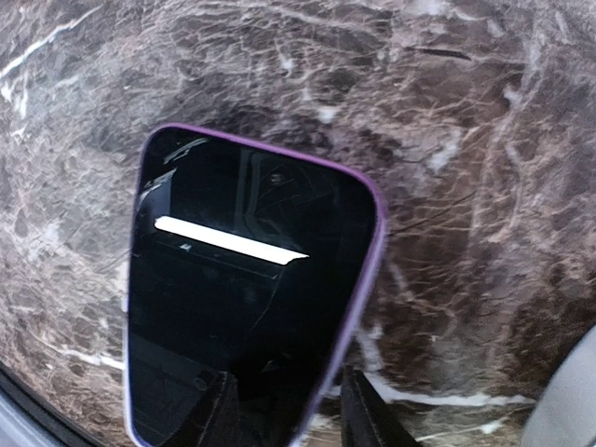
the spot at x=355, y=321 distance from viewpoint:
0.10m
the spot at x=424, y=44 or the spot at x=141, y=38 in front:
the spot at x=424, y=44
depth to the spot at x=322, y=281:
0.09m
